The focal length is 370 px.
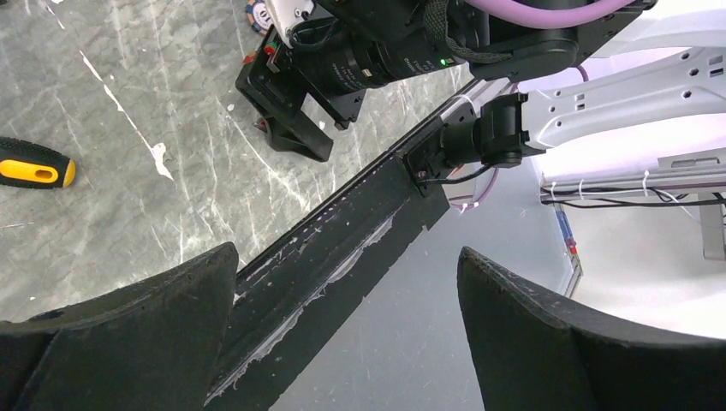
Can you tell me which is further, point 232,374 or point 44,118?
point 232,374

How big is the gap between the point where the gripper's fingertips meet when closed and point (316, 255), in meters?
0.266

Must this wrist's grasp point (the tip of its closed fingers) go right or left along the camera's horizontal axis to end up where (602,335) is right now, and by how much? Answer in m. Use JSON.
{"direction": "right", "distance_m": 0.047}

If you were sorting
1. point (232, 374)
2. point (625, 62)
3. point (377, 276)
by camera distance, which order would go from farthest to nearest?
point (625, 62)
point (377, 276)
point (232, 374)

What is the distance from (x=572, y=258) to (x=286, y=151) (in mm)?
800

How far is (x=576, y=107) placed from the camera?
0.407 m

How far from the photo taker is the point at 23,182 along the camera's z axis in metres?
0.237

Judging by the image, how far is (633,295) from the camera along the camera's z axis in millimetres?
1023

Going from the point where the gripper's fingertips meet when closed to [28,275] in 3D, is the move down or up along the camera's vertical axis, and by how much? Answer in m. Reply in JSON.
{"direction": "down", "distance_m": 0.029}

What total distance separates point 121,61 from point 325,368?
35.2 centimetres

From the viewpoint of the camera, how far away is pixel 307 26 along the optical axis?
27.1cm

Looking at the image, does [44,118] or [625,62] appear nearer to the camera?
[44,118]

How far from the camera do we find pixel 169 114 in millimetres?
318

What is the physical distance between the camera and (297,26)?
0.265 metres

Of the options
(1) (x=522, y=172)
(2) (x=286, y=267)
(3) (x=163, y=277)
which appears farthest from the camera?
(1) (x=522, y=172)

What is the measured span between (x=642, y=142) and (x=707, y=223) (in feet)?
0.641

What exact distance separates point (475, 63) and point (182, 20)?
0.267 m

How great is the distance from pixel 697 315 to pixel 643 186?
57.8 cm

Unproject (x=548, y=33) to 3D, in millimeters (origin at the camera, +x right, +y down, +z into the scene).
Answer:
(97, -91, 191)

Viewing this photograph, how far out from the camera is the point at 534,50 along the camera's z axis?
0.644 ft

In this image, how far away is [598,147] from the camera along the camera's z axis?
0.722m

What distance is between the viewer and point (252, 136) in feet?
1.206

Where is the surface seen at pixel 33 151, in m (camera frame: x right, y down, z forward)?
(-0.214, -0.036, 0.238)

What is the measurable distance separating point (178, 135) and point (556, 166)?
2.436 ft

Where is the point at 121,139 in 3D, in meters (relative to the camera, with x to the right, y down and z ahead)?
(-0.192, -0.055, 0.294)

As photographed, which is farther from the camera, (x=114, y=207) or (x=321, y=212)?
(x=321, y=212)

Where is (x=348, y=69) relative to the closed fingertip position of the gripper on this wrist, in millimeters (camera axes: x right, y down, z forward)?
(-4, -117, 116)
